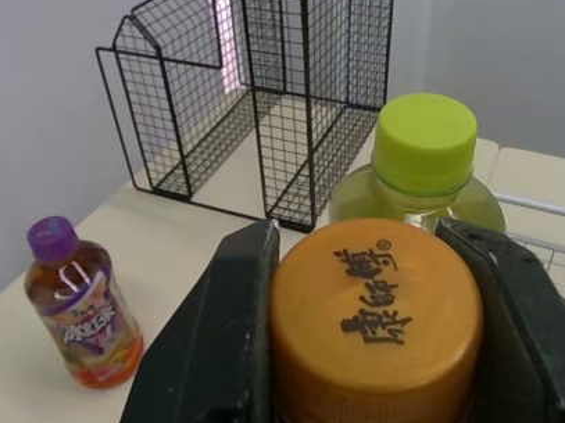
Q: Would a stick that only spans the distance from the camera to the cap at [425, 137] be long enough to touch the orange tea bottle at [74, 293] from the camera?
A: No.
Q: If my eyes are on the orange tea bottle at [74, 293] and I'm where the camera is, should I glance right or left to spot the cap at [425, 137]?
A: Right.
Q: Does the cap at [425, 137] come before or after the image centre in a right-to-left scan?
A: Before.
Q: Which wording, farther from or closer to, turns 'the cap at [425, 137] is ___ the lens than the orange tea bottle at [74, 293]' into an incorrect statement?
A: Farther from.
